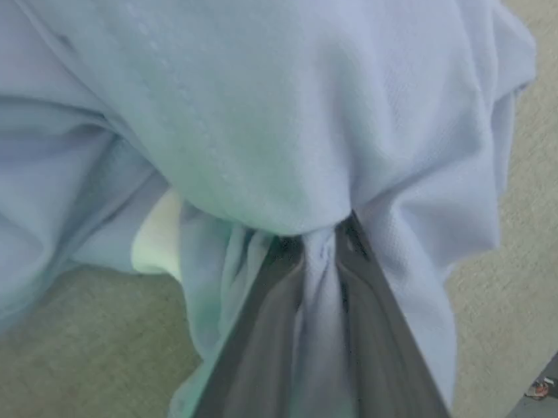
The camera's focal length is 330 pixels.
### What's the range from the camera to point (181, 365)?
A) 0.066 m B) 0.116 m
B

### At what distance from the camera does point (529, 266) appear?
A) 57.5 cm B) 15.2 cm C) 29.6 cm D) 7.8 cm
B

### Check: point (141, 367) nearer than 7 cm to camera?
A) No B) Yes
A

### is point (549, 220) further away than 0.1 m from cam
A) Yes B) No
A

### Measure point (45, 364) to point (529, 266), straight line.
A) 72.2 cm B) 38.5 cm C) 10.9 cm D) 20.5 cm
D

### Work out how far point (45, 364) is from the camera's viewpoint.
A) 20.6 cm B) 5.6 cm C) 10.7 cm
C

